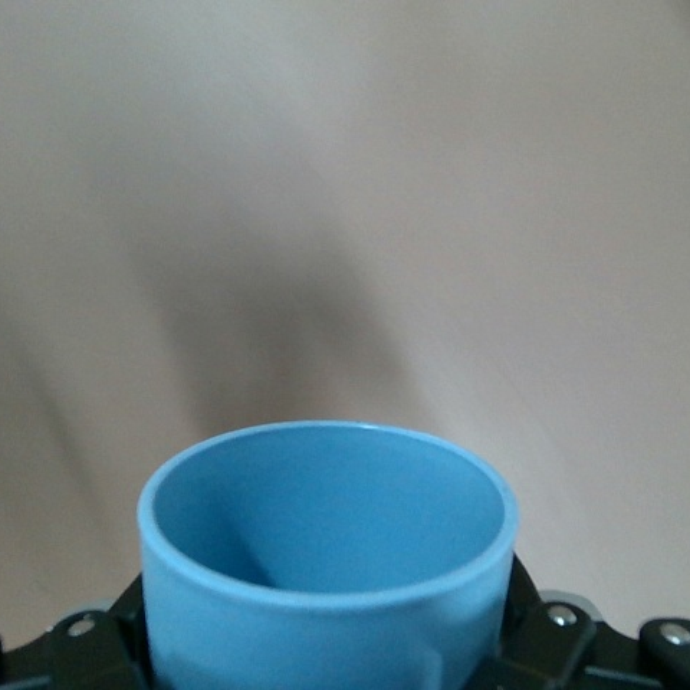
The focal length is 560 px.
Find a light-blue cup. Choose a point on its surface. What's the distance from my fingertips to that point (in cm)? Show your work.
Where the fingertips would meet: at (339, 549), depth ≈ 16.4 cm
Light-blue cup: at (322, 554), depth ≈ 15.1 cm
Ahead = object depth - fingertip depth = 15.1 - 16.4 = -1.3 cm
Right of the fingertips ≈ -0.4 cm
Down from the fingertips ≈ -0.3 cm
Total distance = sqrt(ahead^2 + right^2 + down^2) = sqrt((-1.3)^2 + (-0.4)^2 + (-0.3)^2) = 1.4 cm
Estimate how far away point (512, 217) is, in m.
0.300
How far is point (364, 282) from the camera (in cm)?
30.0
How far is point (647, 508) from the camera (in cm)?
29.5
